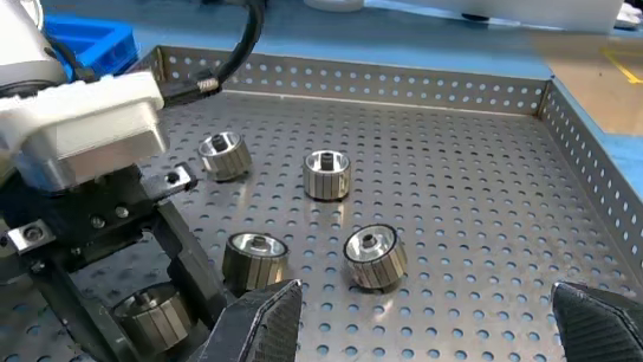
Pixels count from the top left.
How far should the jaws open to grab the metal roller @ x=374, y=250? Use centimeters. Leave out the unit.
3.4
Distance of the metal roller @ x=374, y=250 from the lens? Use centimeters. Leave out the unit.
27.5
